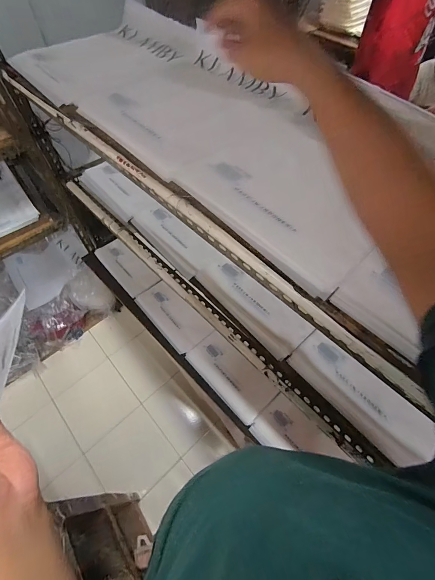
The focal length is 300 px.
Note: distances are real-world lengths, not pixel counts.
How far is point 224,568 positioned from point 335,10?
2.464m

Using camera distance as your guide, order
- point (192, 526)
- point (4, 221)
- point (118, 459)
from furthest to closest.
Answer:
point (118, 459) > point (4, 221) > point (192, 526)

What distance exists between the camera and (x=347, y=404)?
614 mm

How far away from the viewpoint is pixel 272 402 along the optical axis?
0.967 metres

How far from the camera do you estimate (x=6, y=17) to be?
1.033 meters

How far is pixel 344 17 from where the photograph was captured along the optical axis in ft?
5.502

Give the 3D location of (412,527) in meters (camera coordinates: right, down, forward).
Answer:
(0.121, 0.146, 0.190)

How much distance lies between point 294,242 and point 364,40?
4.699 ft

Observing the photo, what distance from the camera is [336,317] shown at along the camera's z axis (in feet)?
1.168

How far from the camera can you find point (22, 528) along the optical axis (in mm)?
286

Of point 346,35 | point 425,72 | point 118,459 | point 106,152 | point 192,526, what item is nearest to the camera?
point 192,526

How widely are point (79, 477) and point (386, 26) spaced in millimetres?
2155

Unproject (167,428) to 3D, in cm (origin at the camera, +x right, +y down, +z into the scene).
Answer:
(-22.3, 62.0, 136.8)

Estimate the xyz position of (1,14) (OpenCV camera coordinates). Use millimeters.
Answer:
(-779, -995, 1022)

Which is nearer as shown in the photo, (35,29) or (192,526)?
(192,526)

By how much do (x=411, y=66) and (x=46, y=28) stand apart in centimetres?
151.5

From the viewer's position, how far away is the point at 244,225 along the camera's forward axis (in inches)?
16.75

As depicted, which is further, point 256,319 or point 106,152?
point 256,319

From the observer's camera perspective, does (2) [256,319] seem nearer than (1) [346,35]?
Yes

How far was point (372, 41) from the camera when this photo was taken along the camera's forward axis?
1.181 meters

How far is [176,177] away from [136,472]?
1286mm

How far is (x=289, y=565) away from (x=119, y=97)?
744 millimetres

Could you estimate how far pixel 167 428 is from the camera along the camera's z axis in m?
1.369
